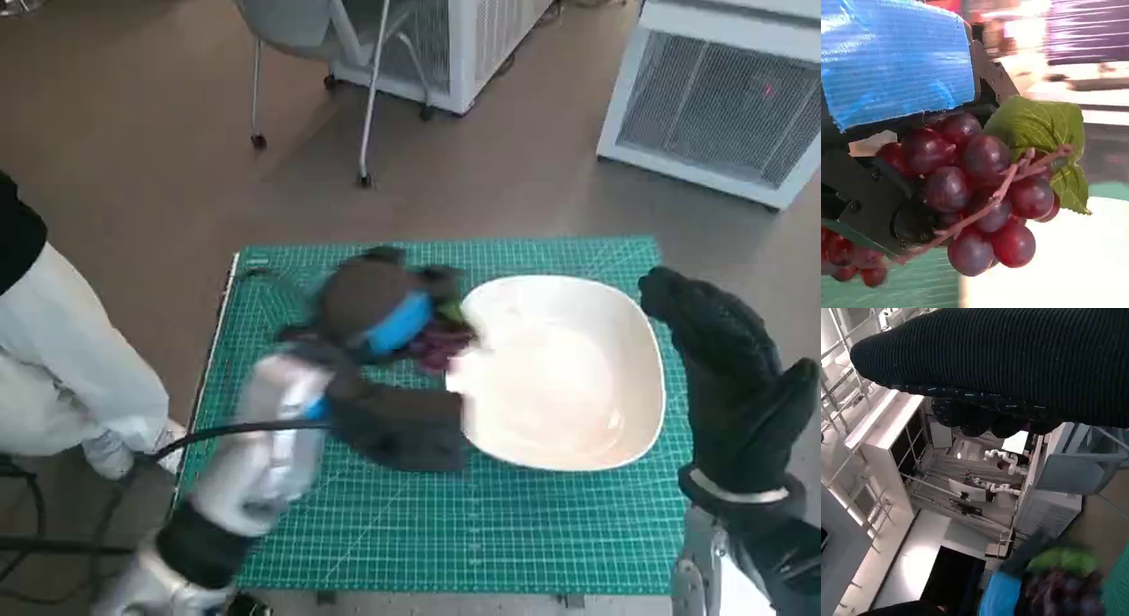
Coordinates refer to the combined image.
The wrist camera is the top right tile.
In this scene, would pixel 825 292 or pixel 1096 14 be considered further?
pixel 1096 14

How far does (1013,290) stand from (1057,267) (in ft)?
0.21

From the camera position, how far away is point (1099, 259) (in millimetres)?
289

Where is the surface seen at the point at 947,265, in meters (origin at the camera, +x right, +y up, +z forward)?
(-0.032, -0.130, 0.291)

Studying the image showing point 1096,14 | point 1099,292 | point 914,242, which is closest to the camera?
point 914,242

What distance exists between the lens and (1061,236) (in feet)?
1.03

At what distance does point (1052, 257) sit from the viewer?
0.29 metres

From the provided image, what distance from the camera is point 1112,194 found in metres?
0.43

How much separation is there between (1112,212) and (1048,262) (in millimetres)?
105

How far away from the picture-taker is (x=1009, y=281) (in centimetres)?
25.5

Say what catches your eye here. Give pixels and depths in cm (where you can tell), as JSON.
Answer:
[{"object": "plate", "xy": [1061, 269], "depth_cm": 27.7}, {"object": "grapes", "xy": [971, 192]}]

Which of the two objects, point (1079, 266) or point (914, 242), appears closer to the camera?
point (914, 242)

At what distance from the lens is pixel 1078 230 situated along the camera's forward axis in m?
0.32

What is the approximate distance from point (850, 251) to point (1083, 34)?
1.56m

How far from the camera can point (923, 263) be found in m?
0.30

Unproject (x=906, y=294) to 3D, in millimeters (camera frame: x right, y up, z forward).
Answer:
(-71, -145, 257)

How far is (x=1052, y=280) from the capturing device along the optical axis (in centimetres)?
26.5

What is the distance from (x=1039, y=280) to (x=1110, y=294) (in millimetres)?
71
